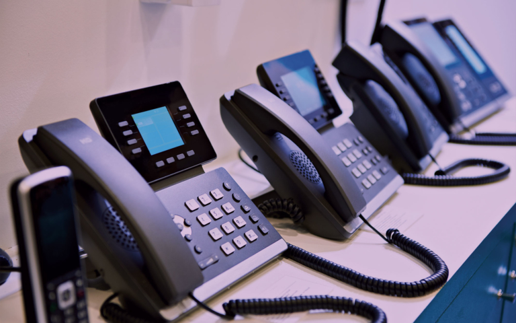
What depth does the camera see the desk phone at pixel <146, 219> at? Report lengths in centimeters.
55.8
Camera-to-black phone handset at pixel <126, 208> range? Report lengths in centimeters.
55.2
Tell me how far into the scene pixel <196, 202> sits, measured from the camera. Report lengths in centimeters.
64.1
